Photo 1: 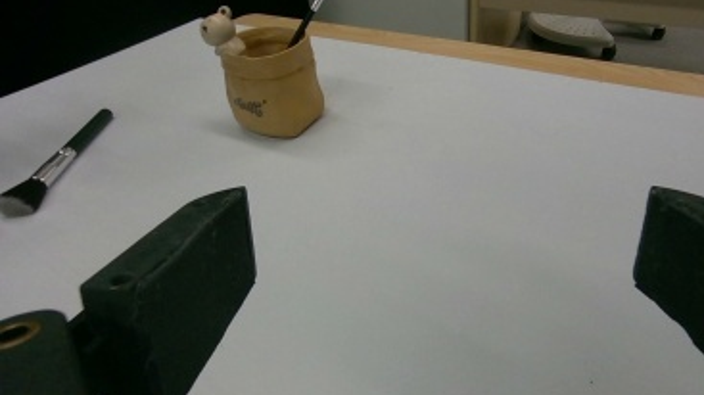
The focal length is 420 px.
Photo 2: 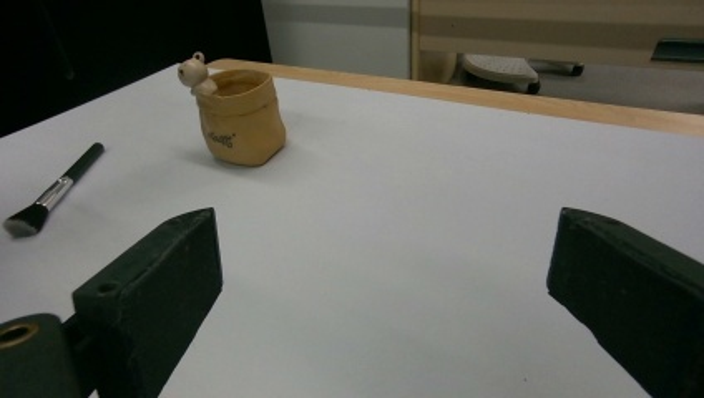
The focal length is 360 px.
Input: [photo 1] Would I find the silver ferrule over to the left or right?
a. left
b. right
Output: a. left
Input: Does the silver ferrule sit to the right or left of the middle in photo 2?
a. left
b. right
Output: a. left
